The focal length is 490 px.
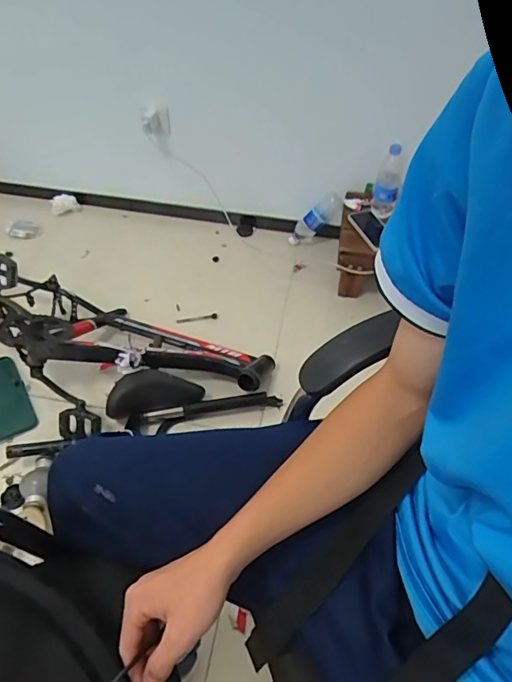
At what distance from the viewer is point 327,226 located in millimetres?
1591

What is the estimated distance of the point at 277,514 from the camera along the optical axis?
1.435 feet

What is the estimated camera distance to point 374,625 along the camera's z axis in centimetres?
41.9

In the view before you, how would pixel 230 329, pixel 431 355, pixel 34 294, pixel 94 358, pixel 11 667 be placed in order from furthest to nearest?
pixel 230 329
pixel 34 294
pixel 94 358
pixel 11 667
pixel 431 355

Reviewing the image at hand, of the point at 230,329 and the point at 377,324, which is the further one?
the point at 230,329

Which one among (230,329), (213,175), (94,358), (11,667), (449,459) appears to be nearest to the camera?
(449,459)

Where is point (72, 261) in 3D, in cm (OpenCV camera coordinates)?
(-56.6, -24.7, 150.3)

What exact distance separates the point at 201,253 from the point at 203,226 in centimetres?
15.7

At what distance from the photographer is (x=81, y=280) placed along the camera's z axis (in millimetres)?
1513

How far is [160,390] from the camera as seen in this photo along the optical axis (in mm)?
1149

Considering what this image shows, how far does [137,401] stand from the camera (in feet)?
3.686

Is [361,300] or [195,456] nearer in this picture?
[195,456]

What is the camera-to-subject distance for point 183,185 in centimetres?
158.0

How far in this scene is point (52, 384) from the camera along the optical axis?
3.754ft

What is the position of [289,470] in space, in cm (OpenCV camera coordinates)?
(3.2, 12.2, 45.5)

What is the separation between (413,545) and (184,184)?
139.2 centimetres

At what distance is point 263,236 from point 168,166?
15.02 inches

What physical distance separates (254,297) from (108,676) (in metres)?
1.129

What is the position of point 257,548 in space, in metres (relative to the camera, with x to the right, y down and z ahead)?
(0.001, 0.185, 0.434)

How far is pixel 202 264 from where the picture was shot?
1565mm

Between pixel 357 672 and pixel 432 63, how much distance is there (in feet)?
5.361

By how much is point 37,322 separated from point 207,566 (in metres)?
0.864

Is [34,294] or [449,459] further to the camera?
[34,294]
